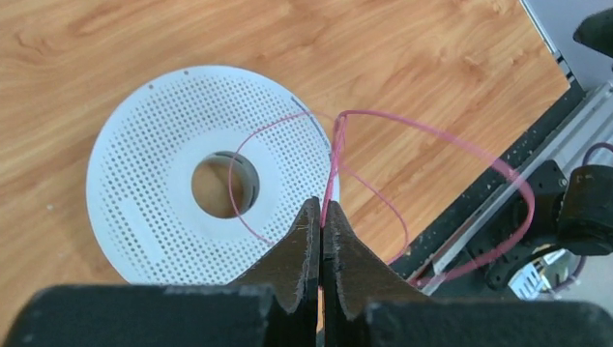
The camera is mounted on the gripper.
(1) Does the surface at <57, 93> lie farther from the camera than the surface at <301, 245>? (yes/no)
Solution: Yes
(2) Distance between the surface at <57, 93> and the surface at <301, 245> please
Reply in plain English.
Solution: It's about 34.8 cm.
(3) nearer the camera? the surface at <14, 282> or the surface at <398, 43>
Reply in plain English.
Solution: The surface at <14, 282> is closer.
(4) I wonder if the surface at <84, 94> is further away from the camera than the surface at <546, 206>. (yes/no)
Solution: No
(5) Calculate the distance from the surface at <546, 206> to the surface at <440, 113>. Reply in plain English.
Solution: Roughly 16.5 cm in a straight line.
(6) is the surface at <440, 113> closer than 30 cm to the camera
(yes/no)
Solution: No
